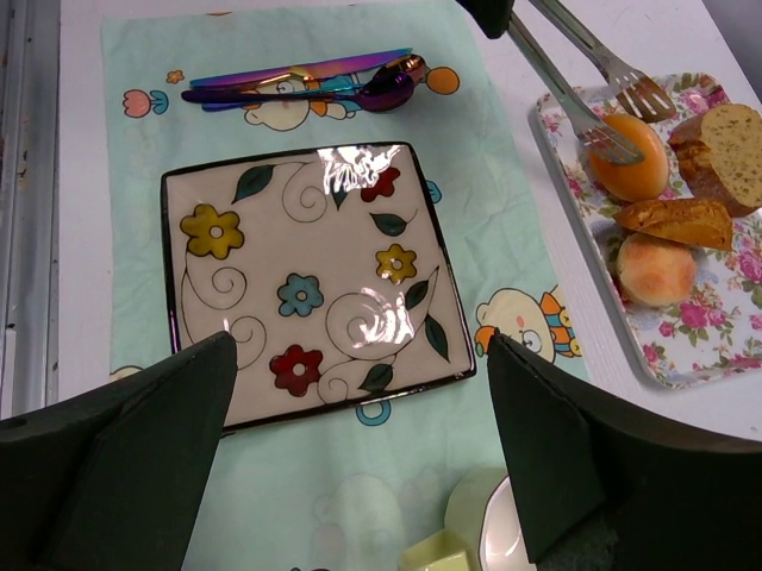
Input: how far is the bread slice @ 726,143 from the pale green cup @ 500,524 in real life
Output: Somewhere around 423 mm.
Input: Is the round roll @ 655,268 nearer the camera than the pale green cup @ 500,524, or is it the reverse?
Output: The pale green cup is closer.
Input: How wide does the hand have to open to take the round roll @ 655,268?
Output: 63 mm
